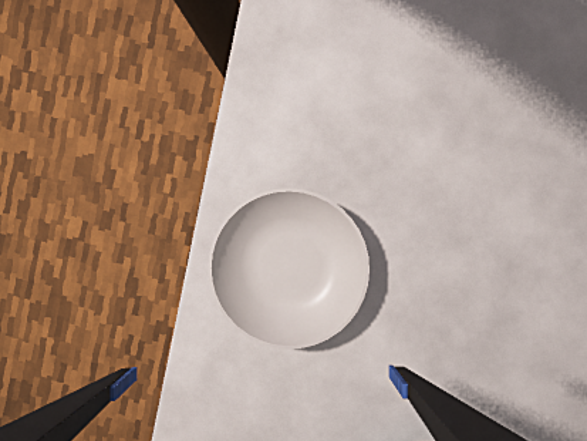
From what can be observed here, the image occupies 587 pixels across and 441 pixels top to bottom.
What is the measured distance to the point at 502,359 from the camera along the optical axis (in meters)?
0.399

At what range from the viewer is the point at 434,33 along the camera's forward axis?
396mm

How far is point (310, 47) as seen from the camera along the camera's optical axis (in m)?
0.401

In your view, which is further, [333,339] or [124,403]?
[124,403]

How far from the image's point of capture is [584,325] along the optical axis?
39.5cm

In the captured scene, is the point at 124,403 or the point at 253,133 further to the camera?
the point at 124,403

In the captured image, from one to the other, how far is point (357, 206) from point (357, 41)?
15.9cm

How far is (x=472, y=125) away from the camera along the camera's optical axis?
396mm

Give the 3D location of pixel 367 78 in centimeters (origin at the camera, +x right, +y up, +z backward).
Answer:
(7.2, 13.7, -39.9)

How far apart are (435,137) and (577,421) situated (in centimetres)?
31.0

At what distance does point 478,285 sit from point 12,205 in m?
1.164

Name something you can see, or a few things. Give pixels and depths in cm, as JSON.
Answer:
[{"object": "bowl", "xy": [289, 268], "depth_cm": 40.2}]

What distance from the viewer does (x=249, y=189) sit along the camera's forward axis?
0.406 m

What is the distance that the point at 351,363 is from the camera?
1.330 feet

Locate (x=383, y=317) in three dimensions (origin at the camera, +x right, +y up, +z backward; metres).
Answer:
(0.089, -0.096, -0.403)

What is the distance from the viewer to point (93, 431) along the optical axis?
43.01 inches

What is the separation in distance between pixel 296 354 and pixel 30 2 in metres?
1.191
